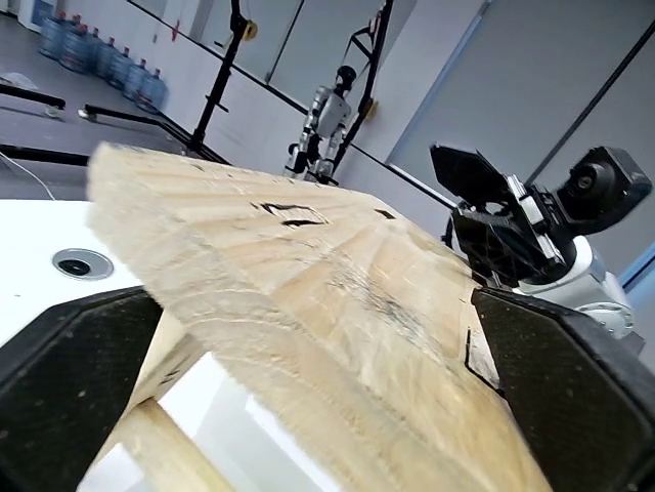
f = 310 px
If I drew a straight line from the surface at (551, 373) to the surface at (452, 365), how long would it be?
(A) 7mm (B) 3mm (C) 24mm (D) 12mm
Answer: (C) 24mm
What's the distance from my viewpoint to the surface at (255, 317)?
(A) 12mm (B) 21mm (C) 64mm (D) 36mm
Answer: (C) 64mm
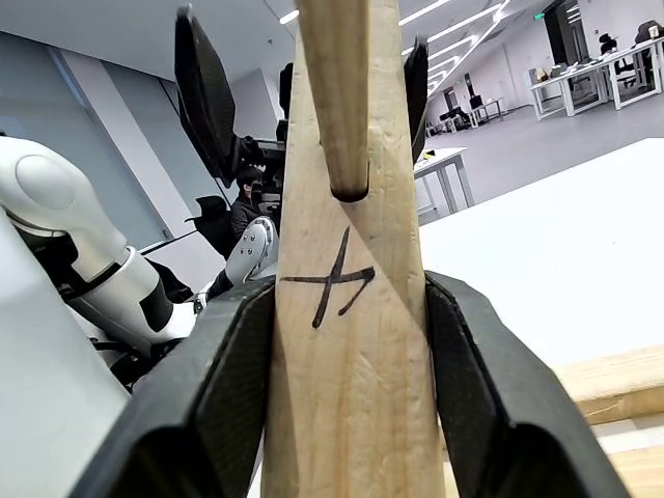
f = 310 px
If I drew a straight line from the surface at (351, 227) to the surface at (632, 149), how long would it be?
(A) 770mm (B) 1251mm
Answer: (A) 770mm
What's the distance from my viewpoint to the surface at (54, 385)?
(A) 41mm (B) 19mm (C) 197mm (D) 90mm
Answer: (C) 197mm
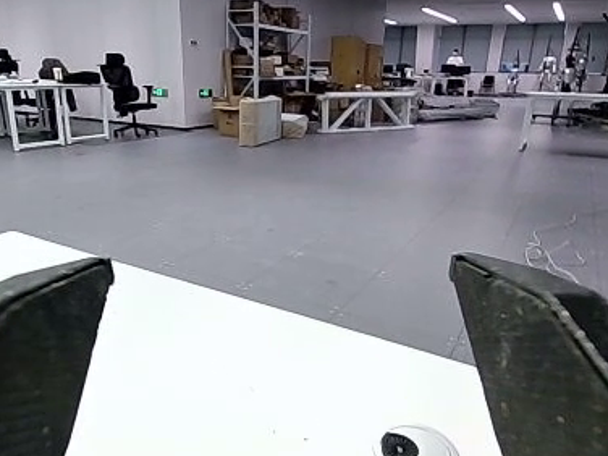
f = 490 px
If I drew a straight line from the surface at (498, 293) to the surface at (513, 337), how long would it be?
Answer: 8mm
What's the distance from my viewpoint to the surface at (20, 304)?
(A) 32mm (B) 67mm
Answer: (B) 67mm
